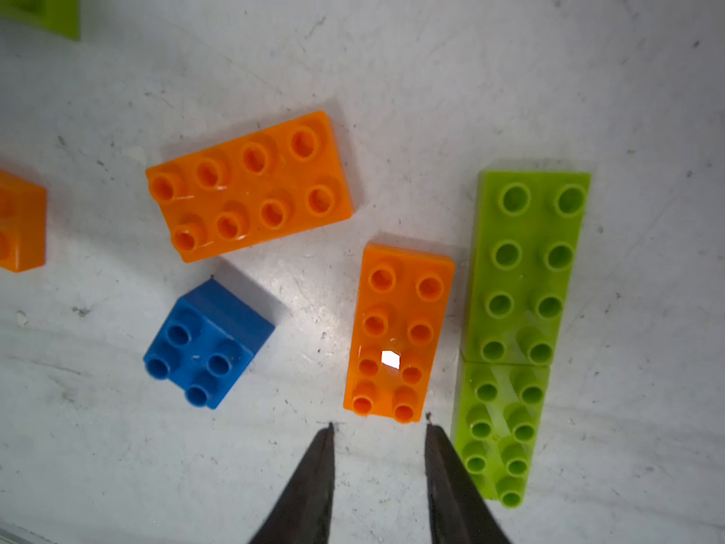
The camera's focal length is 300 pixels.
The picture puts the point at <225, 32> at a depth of 10.0 centimetres.
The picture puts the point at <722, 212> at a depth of 9.5 centimetres.
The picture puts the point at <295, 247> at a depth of 11.8 centimetres.
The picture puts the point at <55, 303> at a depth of 13.7 centimetres.
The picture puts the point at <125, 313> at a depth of 13.5 centimetres.
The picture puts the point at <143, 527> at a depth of 17.3 centimetres.
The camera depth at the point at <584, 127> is 9.4 centimetres.
